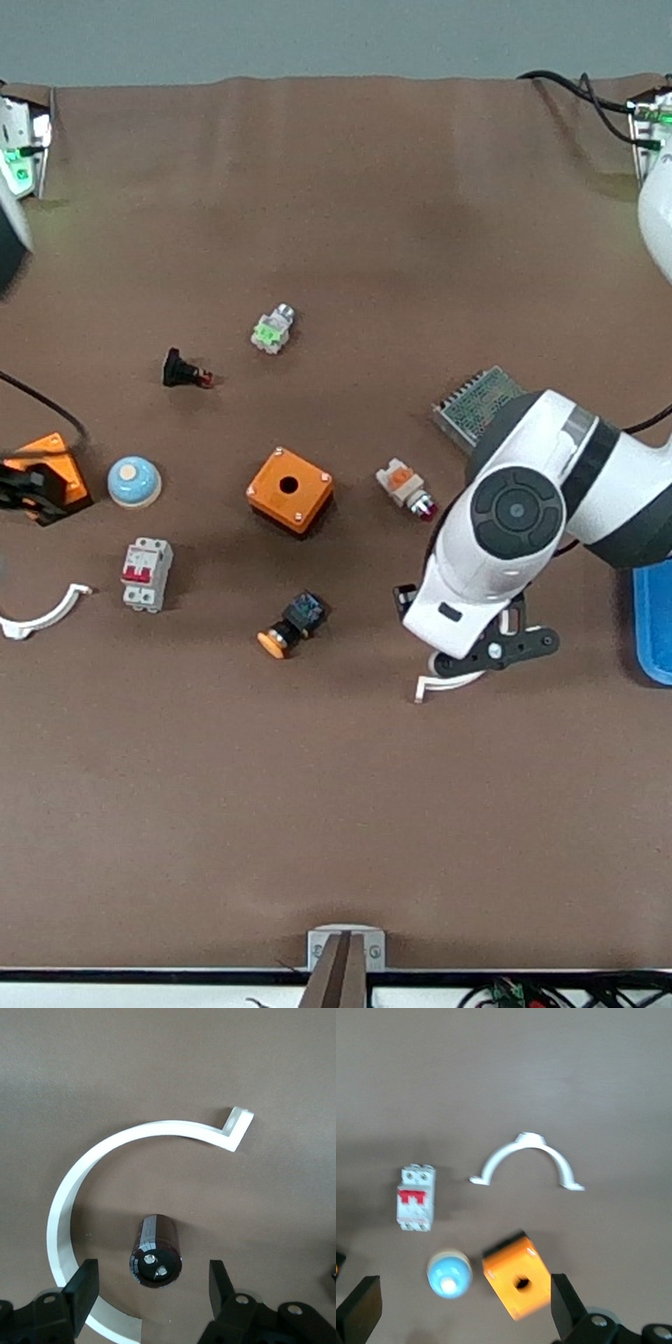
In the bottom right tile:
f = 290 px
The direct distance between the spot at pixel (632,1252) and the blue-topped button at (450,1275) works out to 28 centimeters.
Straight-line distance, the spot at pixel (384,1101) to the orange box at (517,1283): 30 centimeters.
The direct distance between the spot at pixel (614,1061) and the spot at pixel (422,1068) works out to 26 centimeters.
